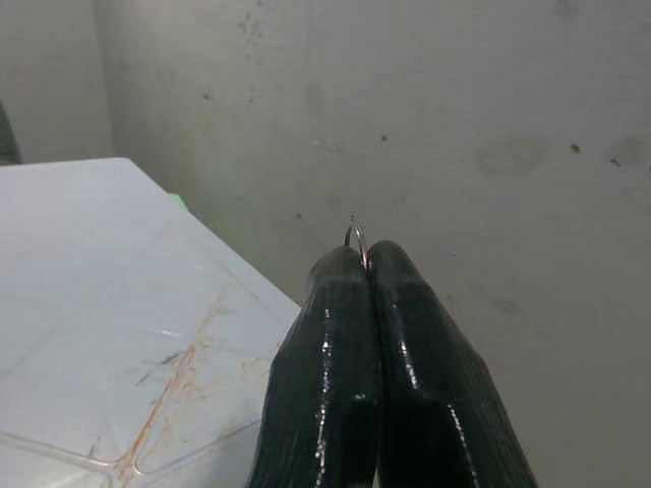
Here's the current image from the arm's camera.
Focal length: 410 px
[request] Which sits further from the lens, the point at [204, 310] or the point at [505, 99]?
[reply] Of the point at [505, 99] and the point at [204, 310], the more distant from the viewpoint is the point at [505, 99].
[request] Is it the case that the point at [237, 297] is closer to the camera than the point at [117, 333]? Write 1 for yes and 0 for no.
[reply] 0
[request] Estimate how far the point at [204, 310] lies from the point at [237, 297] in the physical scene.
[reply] The straight-line distance between the point at [237, 297] and the point at [204, 310] is 0.032 m.
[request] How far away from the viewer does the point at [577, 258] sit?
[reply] The camera sees the point at [577, 258] at a depth of 0.410 m.
